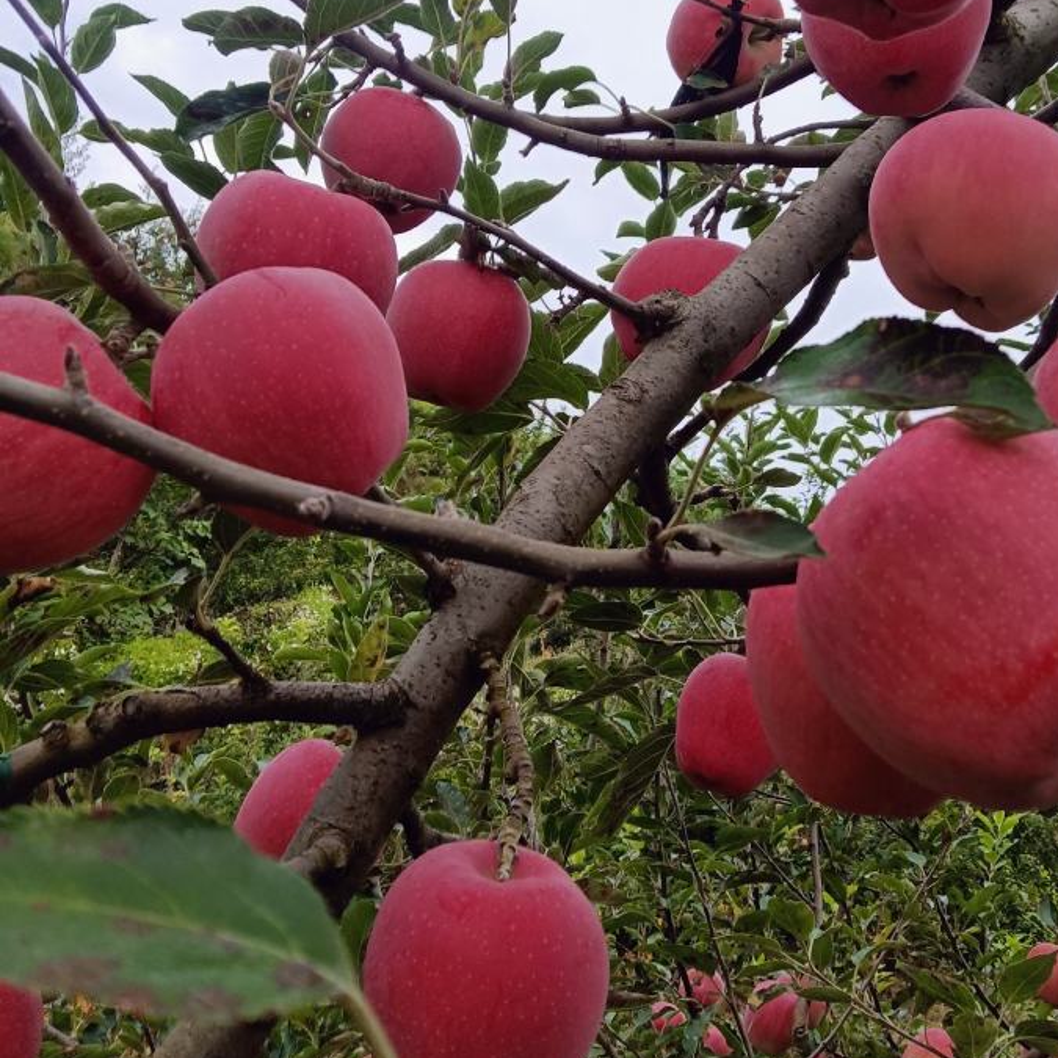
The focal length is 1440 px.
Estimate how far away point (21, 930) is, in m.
0.183
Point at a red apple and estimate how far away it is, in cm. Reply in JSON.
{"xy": [1002, 627], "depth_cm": 28.4}
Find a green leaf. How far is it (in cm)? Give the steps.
Location: (911, 375)
Endpoints: (781, 362), (1032, 389)
Size in pixels = sqrt((1032 - 781)^2 + (389 - 362)^2) = 252 px
Physical size: about 5.1 cm
Depth = focal length * physical size / size in pixels = 1440 * 5.1 / 252 = 29.1 cm
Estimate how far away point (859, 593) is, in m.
0.295
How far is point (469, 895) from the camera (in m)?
0.380
